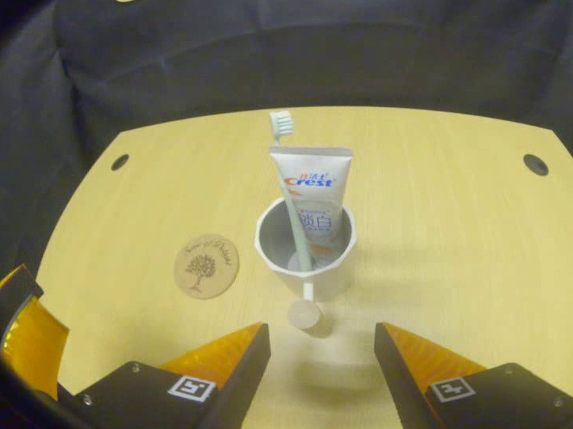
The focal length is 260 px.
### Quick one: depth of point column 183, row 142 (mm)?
about 470 millimetres

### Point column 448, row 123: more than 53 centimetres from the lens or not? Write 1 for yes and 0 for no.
0

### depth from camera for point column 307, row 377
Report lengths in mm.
about 197 millimetres

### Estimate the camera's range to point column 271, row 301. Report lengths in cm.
about 25.3 centimetres

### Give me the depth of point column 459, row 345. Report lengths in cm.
about 17.6 centimetres

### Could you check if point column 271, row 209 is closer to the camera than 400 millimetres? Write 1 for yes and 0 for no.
1

